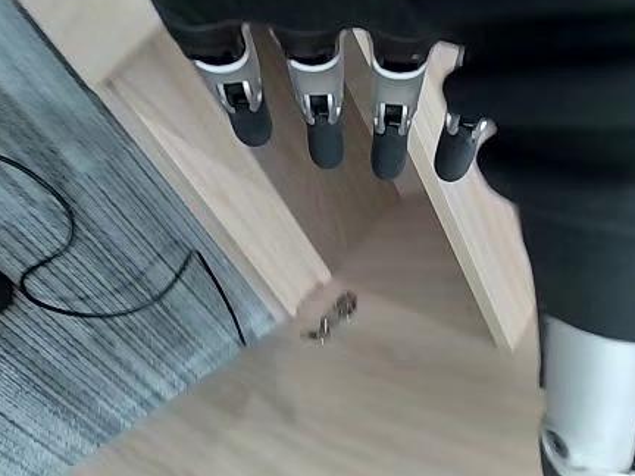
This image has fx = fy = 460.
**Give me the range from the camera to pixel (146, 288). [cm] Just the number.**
70.3

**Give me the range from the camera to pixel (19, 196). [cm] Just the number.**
62.1

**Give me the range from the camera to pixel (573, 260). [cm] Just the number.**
5.9

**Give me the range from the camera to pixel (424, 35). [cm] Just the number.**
7.1

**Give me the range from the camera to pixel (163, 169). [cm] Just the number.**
70.1

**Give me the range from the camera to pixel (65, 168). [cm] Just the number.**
65.2

